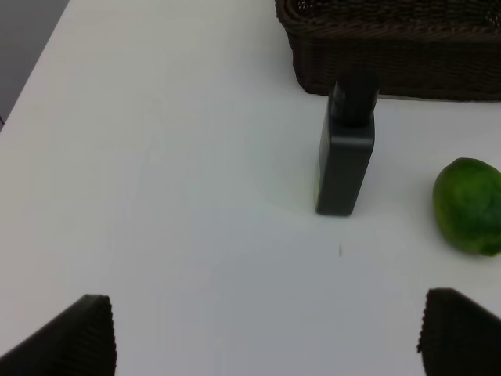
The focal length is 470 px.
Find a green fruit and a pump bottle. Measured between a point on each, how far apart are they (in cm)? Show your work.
Green fruit: pixel (469, 205), depth: about 38.1 cm
Pump bottle: pixel (346, 157), depth: about 35.7 cm
Offset in the image plane: about 10.8 cm
Depth offset = 38.1 - 35.7 = 2.4 cm
Total distance = sqrt(offset in the image plane^2 + depth offset^2) = sqrt(10.8^2 + 2.4^2) = 11.1 cm
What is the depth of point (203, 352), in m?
0.361
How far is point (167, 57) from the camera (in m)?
0.552
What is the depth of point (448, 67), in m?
0.475
